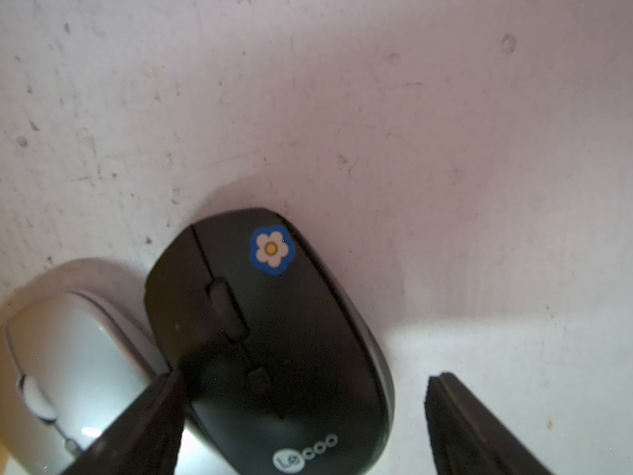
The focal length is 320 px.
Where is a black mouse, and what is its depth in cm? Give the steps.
Location: (259, 328)
Endpoints: (191, 405), (350, 301)
Span in pixels = sqrt((350 - 191)^2 + (405 - 301)^2) = 190 px
Physical span: about 5.4 cm
Distance = focal length * physical span / span in pixels = 320 * 5.4 / 190 = 9.1 cm
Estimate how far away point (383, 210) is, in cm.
10.7
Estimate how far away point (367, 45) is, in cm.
9.3
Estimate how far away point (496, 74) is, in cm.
9.7
